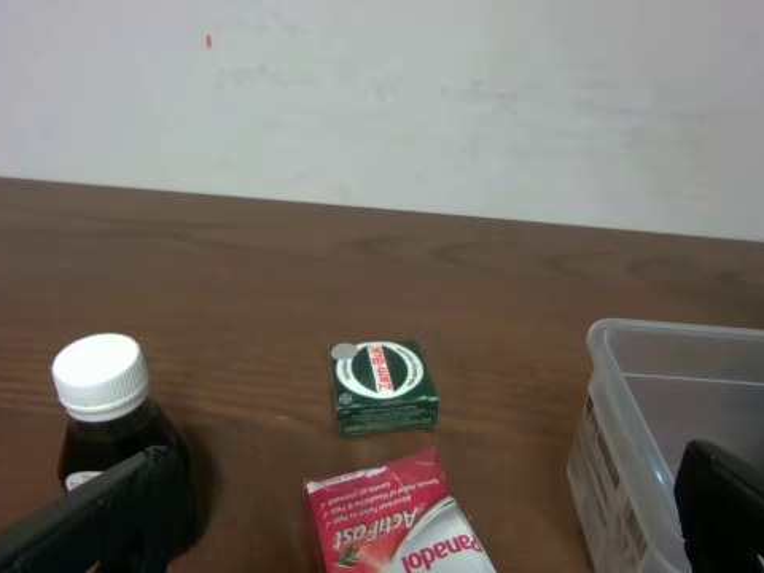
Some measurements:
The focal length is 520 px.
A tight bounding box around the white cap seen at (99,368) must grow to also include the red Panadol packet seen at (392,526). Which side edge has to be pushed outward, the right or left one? right
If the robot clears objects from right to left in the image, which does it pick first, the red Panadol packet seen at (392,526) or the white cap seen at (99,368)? the red Panadol packet
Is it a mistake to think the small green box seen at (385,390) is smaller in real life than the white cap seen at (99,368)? yes
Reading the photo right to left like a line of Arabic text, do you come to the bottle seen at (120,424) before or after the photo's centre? after
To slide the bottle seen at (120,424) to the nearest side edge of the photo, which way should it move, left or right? left
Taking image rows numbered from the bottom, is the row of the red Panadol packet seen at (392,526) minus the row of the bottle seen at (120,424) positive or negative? negative
